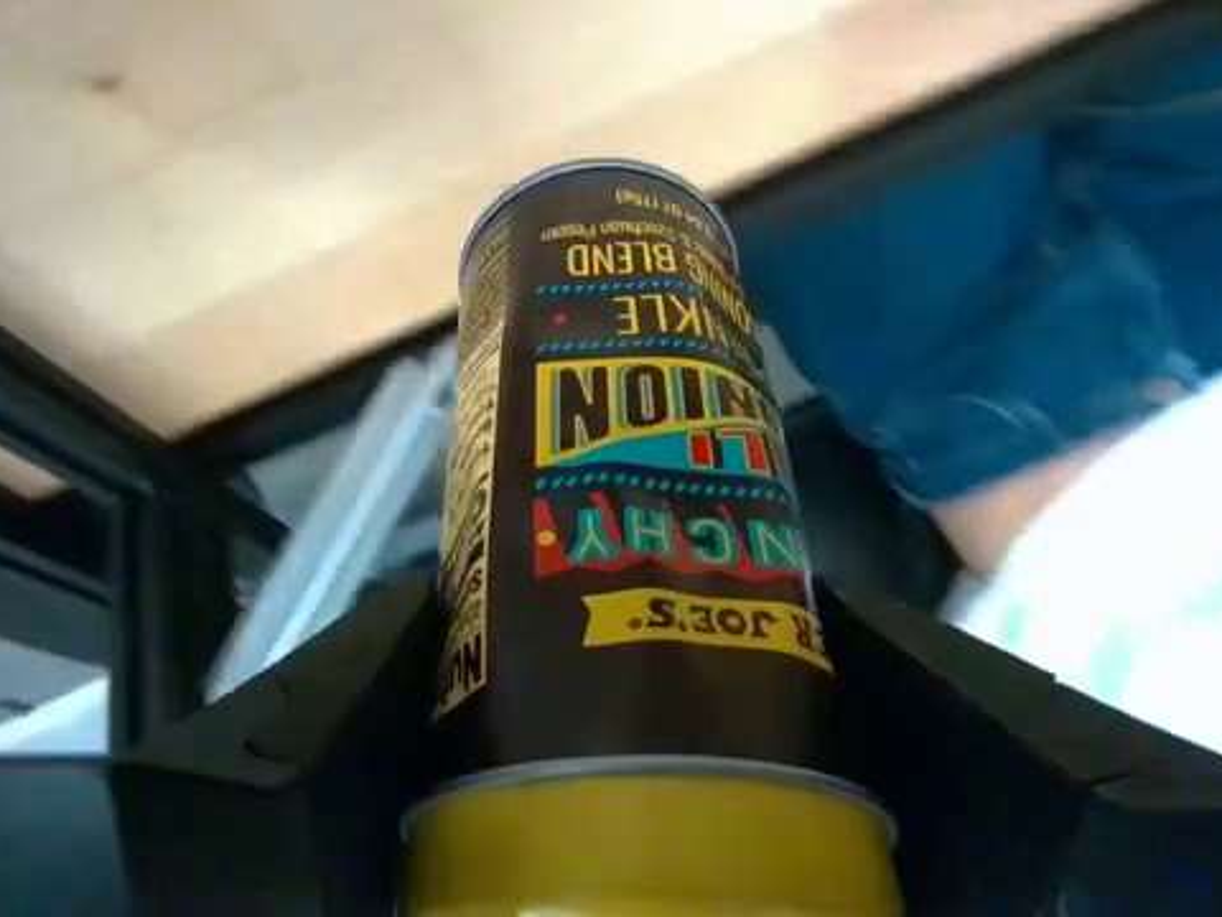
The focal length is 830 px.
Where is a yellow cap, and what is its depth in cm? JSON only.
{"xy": [584, 844], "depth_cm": 6.4}
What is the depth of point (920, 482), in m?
0.56
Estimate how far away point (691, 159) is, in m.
0.25
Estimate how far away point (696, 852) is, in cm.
6.3
